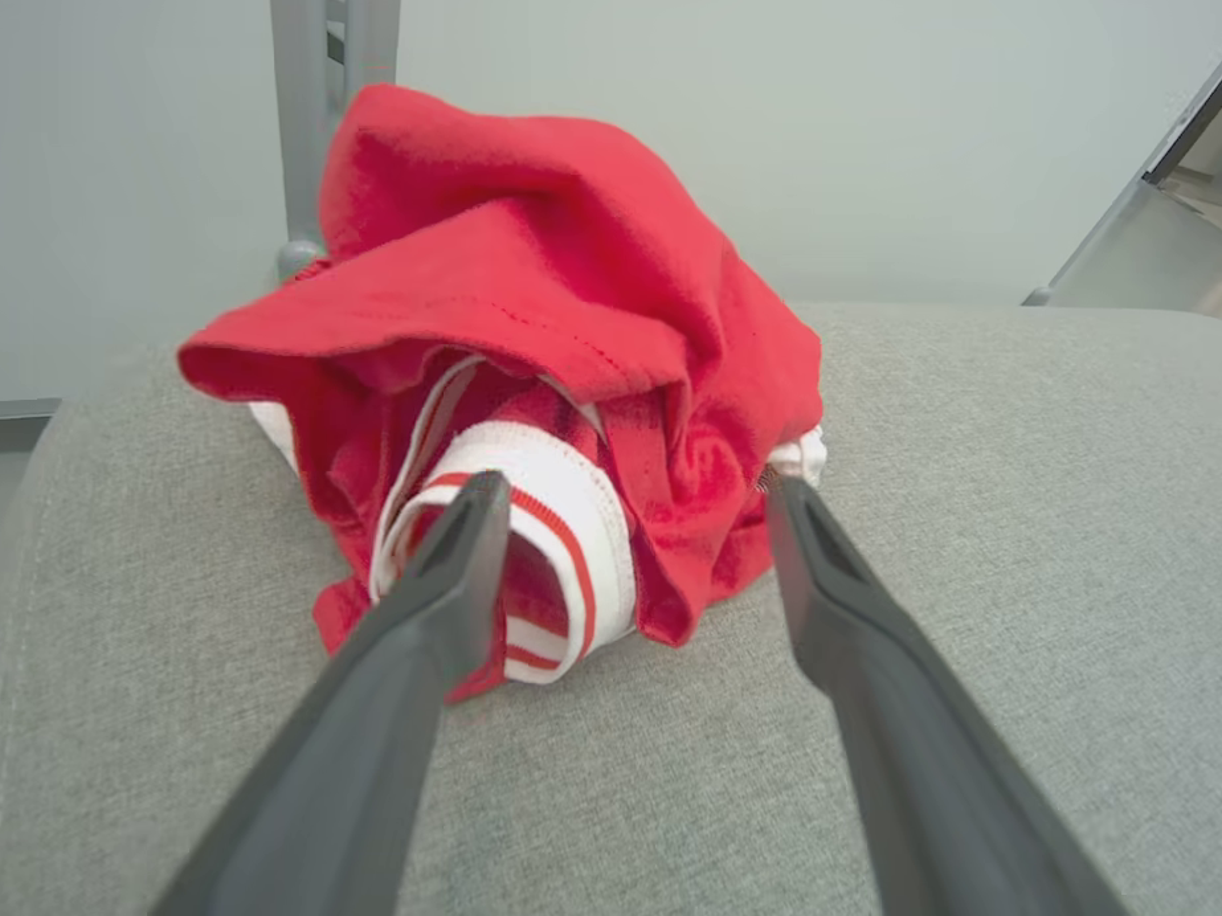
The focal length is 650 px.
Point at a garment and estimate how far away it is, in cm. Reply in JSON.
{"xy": [534, 331], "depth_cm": 13.9}
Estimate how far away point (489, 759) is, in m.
0.170
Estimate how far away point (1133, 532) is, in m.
0.301
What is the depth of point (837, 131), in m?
0.622
